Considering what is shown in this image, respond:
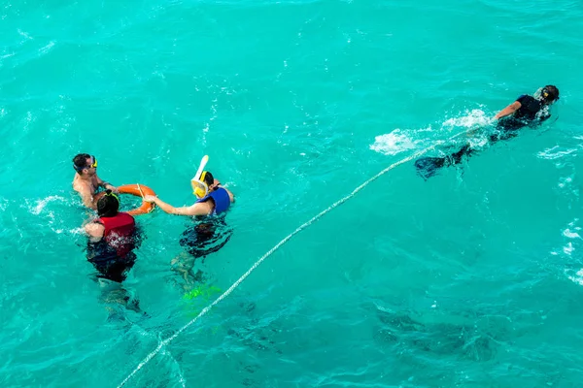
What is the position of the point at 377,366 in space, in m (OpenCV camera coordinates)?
(1.18, 2.37, 8.34)

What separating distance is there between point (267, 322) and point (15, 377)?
11.6 feet

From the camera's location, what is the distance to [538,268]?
9.73m

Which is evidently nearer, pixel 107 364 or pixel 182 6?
pixel 107 364

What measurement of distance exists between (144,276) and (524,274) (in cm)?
606

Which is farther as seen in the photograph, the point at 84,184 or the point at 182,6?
the point at 182,6

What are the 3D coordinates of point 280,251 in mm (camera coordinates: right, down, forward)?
(-189, 976, 10234)

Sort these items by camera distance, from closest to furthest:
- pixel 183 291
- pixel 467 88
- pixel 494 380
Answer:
pixel 494 380
pixel 183 291
pixel 467 88

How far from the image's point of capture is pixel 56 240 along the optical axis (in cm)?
1036

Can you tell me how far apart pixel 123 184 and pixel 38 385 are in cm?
451

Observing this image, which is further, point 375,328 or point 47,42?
point 47,42

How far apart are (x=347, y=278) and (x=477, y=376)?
8.34 ft

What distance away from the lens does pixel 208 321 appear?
8.98 meters

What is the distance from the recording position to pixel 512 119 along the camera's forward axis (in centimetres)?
1212

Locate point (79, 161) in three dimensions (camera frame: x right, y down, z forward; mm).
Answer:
(-3545, -544, 10125)

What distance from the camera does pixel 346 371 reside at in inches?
327

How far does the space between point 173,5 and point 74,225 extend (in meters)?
8.31

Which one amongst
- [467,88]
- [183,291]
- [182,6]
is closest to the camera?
[183,291]

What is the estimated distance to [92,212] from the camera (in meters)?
10.5

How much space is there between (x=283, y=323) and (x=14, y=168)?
680 centimetres

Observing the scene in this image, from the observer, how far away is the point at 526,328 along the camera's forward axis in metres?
8.79

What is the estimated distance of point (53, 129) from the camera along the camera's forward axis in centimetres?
1292

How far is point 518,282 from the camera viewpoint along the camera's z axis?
9.50 metres
